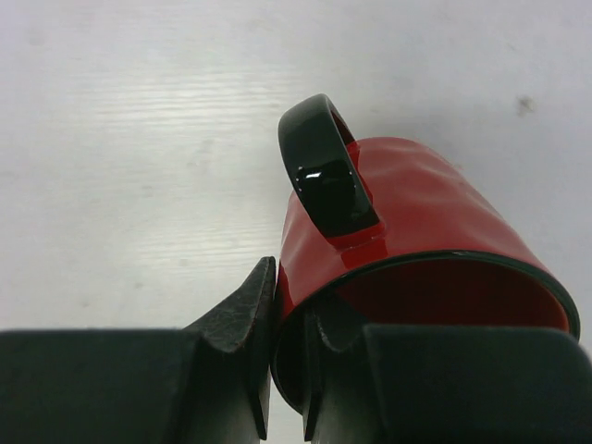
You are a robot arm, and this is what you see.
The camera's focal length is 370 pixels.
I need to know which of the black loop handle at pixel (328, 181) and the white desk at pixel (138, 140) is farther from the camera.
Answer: the white desk
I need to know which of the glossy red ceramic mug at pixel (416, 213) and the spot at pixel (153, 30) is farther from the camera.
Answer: the spot at pixel (153, 30)
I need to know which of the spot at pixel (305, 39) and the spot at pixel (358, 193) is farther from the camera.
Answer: the spot at pixel (305, 39)
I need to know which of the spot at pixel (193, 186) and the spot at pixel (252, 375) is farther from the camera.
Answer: the spot at pixel (193, 186)
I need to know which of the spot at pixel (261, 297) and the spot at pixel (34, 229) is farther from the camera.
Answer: the spot at pixel (34, 229)
